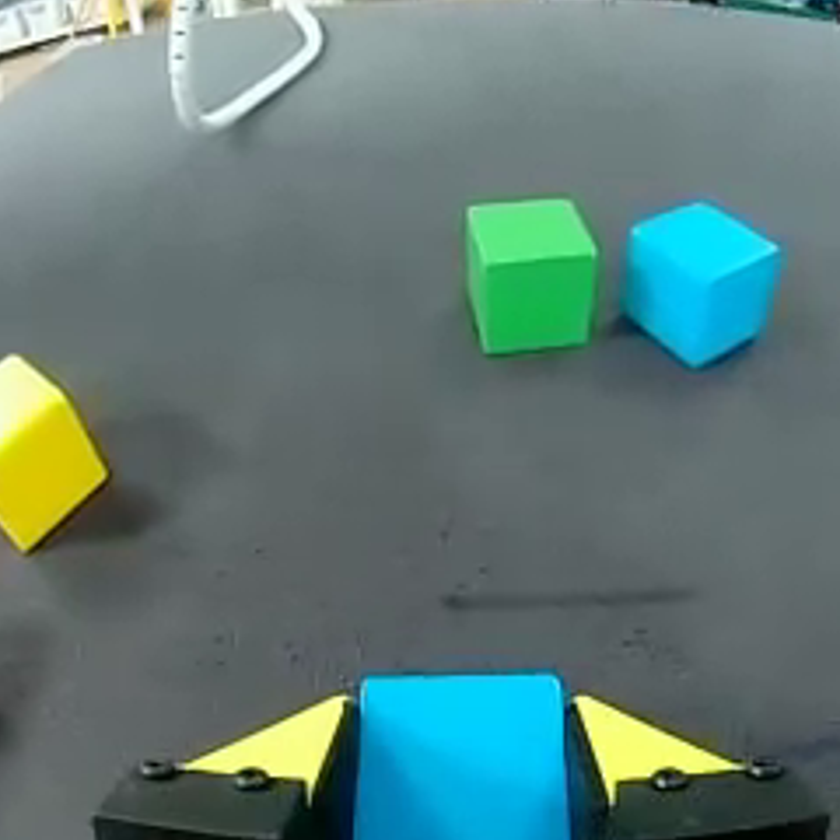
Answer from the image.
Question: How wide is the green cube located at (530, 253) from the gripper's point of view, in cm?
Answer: ~3.3 centimeters

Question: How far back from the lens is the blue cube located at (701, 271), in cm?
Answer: ~17.8 centimeters

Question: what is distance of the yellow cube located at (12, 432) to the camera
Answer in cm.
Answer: ~14.0 centimeters

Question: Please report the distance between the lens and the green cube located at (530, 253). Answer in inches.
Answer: ~7.2 inches

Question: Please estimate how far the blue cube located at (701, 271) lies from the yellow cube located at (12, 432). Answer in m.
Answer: ~0.169 meters

